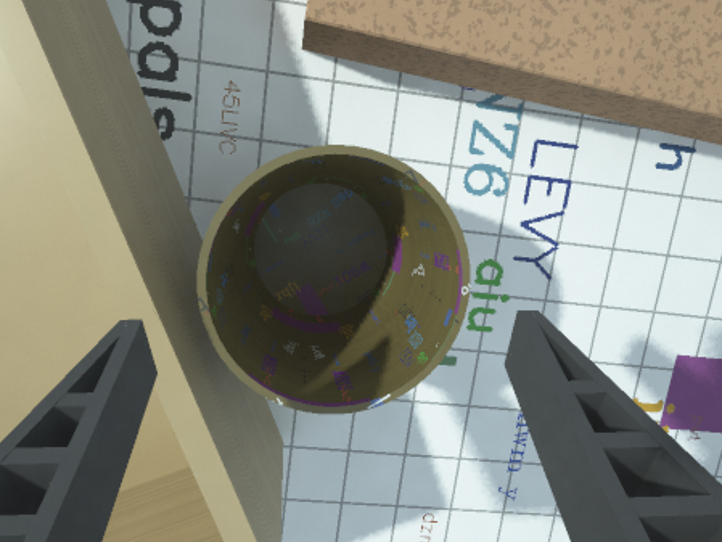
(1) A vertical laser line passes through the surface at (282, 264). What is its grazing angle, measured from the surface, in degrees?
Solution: 90 deg
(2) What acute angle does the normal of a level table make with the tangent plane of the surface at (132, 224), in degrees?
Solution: 0 deg
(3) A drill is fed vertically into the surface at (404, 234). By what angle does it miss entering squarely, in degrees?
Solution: 80 deg
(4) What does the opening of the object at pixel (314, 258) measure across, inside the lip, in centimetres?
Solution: 7.7 centimetres
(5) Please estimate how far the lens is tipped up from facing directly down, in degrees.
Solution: 12 deg
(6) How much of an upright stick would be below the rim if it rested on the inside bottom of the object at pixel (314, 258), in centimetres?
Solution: 8.1 centimetres
